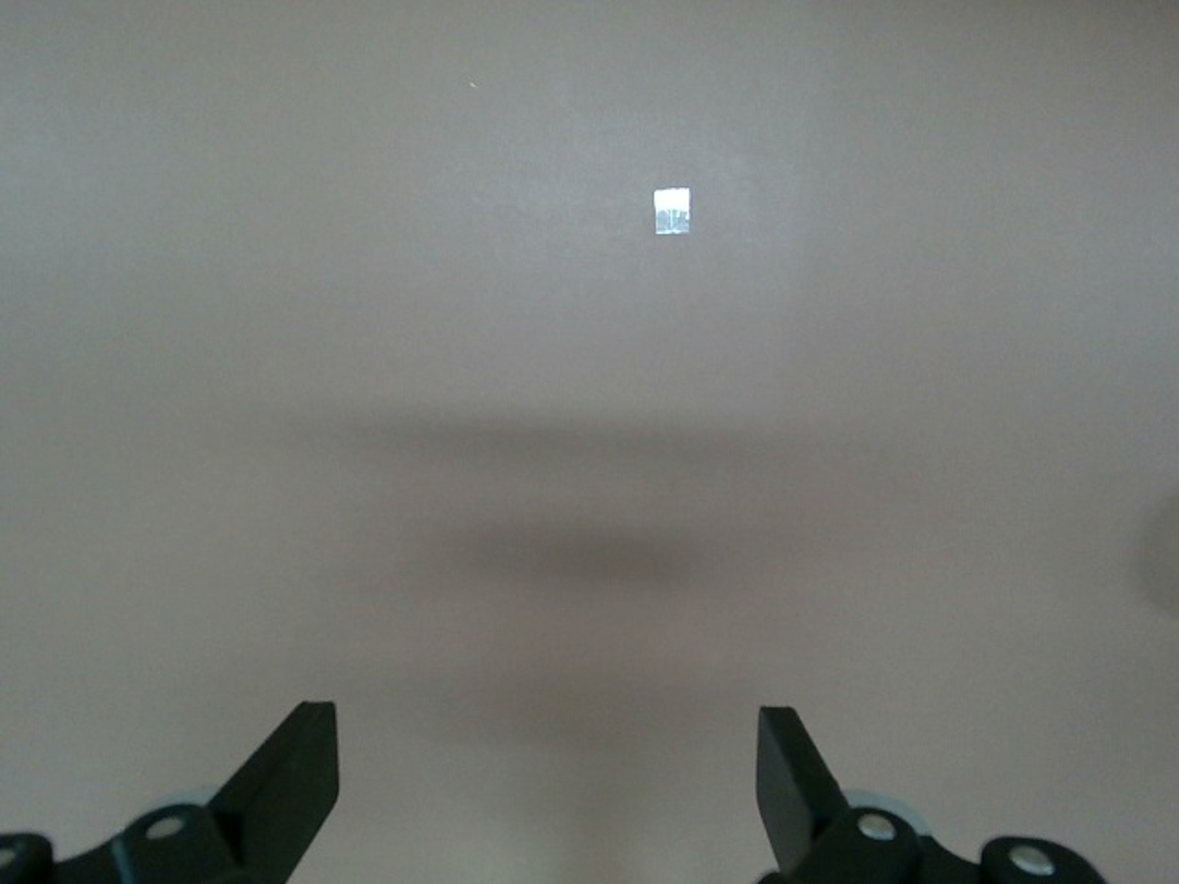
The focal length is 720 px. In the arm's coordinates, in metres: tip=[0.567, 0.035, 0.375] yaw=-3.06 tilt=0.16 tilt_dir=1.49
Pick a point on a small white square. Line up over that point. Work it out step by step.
Small white square: pixel (673, 201)
Spot straight below the gripper: (594, 408)
Error right in the image ≈ 0.058 m
Error up in the image ≈ 0.149 m
Image right, in the arm's axes = (cos(yaw), sin(yaw)) = (cos(-3.06), sin(-3.06)) = (-0.997, -0.082)
Image up, in the arm's axes = (-sin(yaw), cos(yaw)) = (0.082, -0.997)
Move = error right * image right + error up * image up = 0.058 * (-0.997, -0.082) + 0.149 * (0.082, -0.997) = (-0.046, -0.153) m
Target = tip + move = (0.567, 0.035) + (-0.046, -0.153) = (0.521, -0.118) m
Distance to move = sqrt((-0.046)^2 + (-0.153)^2) = 0.160 m
Already lined up (within 0.02 m)? 0.160 >= 0.02, so no
